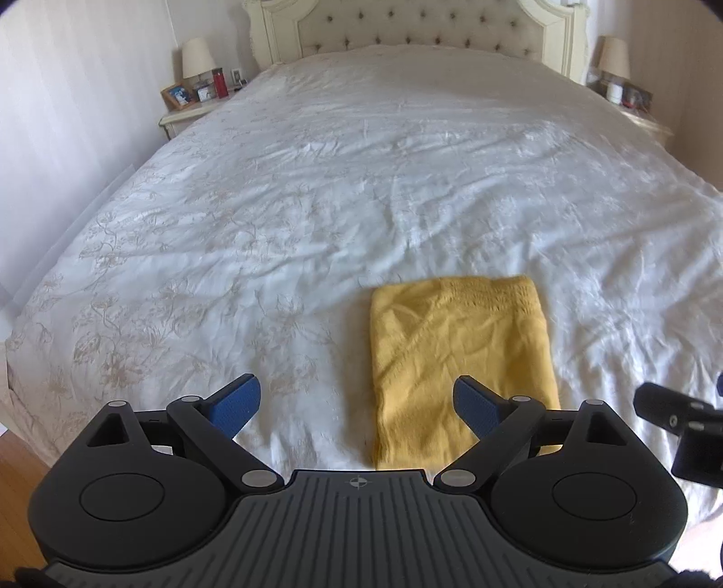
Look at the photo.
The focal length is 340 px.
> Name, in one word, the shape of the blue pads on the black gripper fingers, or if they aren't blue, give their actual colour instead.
Rounded
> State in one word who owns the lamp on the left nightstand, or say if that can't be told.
Unknown
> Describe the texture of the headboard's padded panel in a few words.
Tufted with buttons
> depth of point (382, 208)
[cm]
54.4 centimeters.
